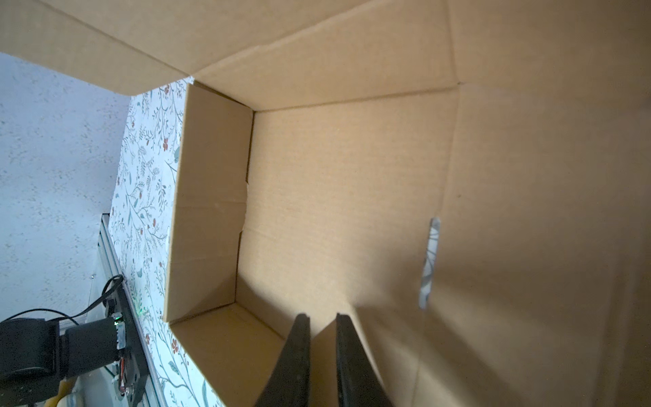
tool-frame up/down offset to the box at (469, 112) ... up: 7.6 cm
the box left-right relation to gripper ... right
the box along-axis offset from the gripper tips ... 3.2 cm
